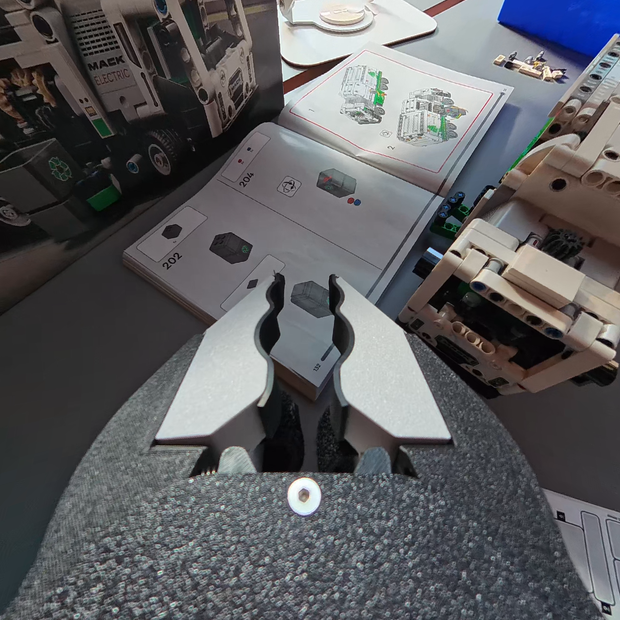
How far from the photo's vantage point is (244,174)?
9.16 inches

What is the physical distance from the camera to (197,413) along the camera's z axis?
6.8 cm

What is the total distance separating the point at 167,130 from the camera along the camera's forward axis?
20.4cm

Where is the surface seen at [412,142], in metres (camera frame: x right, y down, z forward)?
(0.094, -0.153, 0.248)

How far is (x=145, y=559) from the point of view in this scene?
0.139 feet

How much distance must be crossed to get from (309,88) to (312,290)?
22.8 cm

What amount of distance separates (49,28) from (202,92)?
0.093 meters

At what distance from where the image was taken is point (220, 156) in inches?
10.09

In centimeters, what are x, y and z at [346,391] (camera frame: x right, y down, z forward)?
(1.0, 2.3, 7.5)

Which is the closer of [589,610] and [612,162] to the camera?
[589,610]

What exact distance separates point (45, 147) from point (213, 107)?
0.404 feet

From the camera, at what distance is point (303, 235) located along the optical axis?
209 millimetres

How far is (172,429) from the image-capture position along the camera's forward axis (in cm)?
6.5

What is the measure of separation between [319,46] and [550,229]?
37.7 centimetres

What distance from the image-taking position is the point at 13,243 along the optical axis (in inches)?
6.68

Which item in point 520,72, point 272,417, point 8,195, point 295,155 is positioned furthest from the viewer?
point 520,72

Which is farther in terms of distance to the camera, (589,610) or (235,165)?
(235,165)

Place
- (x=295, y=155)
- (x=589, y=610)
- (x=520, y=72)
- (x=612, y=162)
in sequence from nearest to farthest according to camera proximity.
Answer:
(x=589, y=610) → (x=612, y=162) → (x=295, y=155) → (x=520, y=72)

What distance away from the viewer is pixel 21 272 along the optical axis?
182 mm

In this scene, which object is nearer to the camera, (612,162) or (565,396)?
(612,162)

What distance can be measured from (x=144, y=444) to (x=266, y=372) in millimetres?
33

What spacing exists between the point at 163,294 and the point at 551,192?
0.231 m

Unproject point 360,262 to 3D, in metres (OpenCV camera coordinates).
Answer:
(0.037, -0.034, 0.199)
